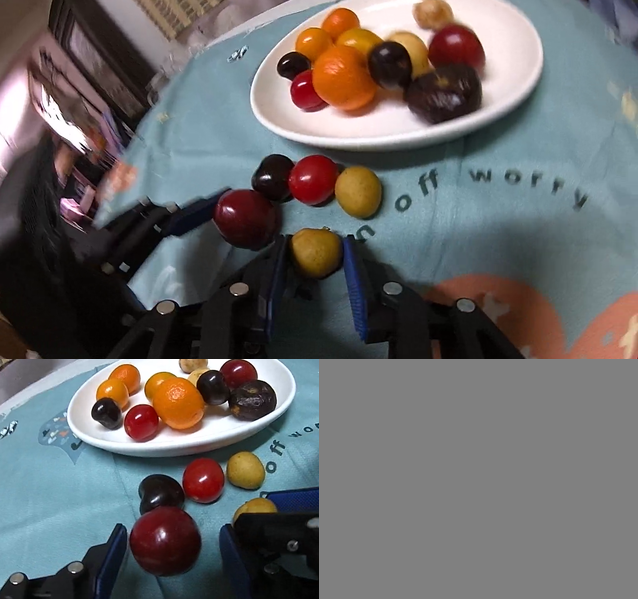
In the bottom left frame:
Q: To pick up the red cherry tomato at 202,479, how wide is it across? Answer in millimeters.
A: 28 mm
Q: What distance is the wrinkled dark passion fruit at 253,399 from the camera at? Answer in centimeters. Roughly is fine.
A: 16 cm
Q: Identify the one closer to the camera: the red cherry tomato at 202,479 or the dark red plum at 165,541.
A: the dark red plum
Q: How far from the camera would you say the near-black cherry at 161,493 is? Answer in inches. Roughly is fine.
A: 5 in
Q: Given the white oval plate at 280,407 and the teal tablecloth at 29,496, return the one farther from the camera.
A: the teal tablecloth
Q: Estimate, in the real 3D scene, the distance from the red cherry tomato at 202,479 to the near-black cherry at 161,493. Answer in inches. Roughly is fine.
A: 1 in
